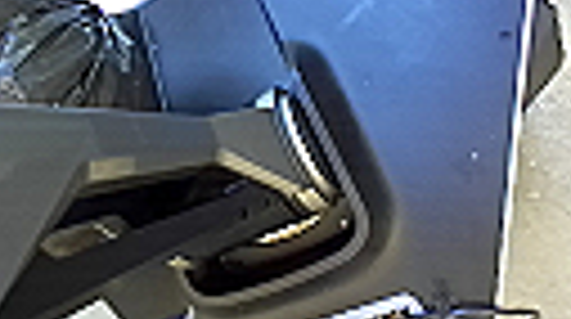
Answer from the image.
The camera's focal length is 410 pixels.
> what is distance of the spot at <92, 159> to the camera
6.6 in
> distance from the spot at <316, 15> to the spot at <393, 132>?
6.0 in
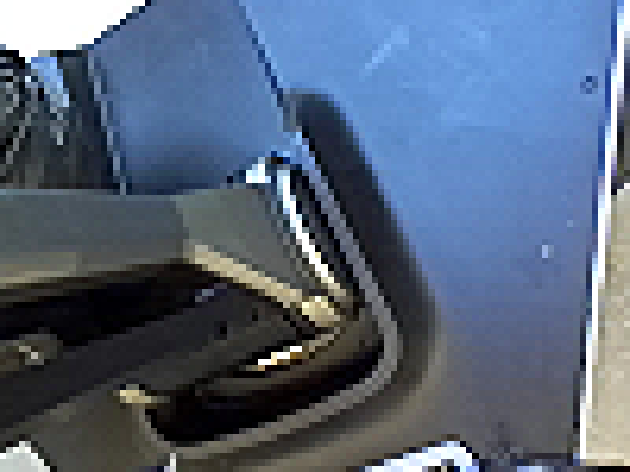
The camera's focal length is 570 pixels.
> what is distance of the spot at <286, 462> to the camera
16.0 in
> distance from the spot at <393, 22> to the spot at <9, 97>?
11.1 in
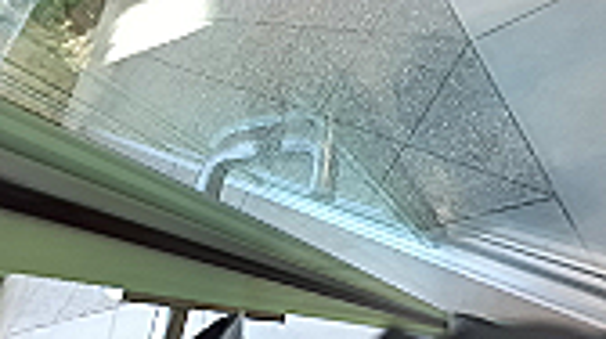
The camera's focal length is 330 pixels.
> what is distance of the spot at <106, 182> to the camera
5.9 in
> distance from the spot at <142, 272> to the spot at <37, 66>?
12.5 in
